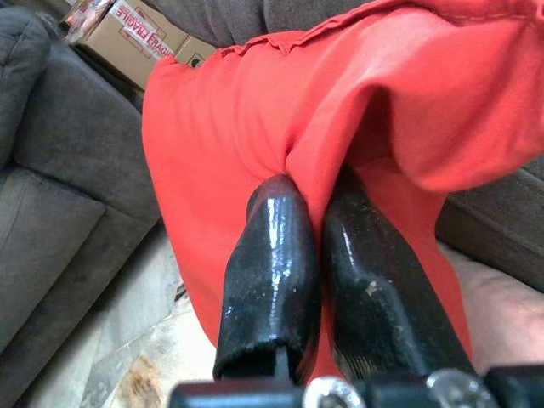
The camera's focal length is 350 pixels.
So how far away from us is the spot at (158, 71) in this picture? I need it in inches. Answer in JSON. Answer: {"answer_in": 12.2}
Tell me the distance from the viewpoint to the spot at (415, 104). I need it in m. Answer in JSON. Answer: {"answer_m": 0.068}
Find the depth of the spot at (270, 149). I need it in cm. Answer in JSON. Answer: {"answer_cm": 10.6}
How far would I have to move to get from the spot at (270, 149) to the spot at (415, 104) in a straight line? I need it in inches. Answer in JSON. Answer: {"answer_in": 1.9}
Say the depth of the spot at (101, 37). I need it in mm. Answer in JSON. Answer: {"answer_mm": 827}
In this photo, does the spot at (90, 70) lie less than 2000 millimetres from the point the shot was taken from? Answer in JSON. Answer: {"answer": true}
